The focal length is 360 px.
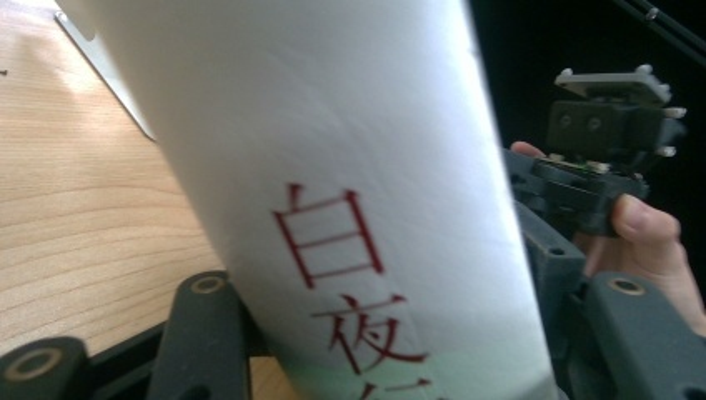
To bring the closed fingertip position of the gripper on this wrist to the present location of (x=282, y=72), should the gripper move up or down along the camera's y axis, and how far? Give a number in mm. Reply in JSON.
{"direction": "up", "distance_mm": 22}

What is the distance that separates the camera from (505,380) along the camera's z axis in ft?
0.213

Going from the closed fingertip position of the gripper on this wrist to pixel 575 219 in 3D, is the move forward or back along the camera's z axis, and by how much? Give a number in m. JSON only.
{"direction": "forward", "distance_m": 0.060}

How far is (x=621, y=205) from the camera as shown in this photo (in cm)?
17.8

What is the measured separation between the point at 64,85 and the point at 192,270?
13.9 centimetres

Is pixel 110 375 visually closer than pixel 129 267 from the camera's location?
Yes

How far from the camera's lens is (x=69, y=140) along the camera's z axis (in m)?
0.184

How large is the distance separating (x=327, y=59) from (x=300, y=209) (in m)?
0.021

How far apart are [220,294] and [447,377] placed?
45 mm

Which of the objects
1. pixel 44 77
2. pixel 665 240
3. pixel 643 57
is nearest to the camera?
pixel 665 240

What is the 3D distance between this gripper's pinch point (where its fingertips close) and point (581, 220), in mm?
116

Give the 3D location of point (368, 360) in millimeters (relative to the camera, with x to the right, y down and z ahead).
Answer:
(3, 29, 64)

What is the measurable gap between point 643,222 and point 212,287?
20.2 centimetres

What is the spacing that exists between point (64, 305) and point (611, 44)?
1.073 m

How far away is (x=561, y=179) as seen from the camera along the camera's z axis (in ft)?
0.584

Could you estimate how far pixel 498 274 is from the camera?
5.8 centimetres

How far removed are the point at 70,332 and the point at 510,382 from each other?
0.476 feet

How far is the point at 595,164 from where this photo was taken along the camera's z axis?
210mm

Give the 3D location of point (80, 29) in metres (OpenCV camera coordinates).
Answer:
(-0.163, -0.102, 0.215)

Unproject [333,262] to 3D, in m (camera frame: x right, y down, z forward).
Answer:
(-0.003, 0.010, 0.055)

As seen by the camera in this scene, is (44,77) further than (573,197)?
Yes

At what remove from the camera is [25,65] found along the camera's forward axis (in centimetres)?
20.1

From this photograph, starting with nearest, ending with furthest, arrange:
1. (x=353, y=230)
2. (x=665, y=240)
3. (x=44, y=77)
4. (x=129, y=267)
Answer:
1. (x=353, y=230)
2. (x=129, y=267)
3. (x=665, y=240)
4. (x=44, y=77)

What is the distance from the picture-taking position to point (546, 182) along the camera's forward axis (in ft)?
0.571

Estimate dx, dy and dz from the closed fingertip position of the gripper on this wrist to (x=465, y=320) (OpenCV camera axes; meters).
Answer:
(0.008, 0.013, -0.053)

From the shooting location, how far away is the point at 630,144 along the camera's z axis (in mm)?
205

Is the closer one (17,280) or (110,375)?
(110,375)
